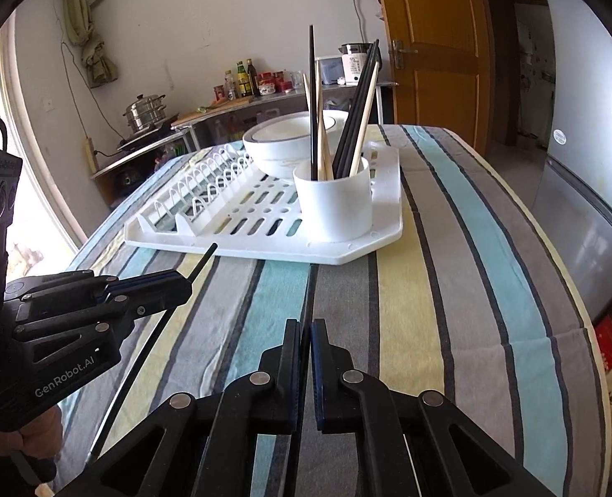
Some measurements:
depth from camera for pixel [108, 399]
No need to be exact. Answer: roughly 0.14 meters
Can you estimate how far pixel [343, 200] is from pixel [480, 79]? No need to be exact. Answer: roughly 1.80 meters
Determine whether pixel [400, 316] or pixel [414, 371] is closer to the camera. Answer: pixel [414, 371]
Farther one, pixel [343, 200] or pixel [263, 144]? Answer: pixel [263, 144]
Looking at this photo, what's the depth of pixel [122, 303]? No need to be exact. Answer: roughly 0.10 meters
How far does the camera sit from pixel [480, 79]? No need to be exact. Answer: roughly 1.10 meters
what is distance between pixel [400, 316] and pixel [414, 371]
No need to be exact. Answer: roughly 0.05 meters
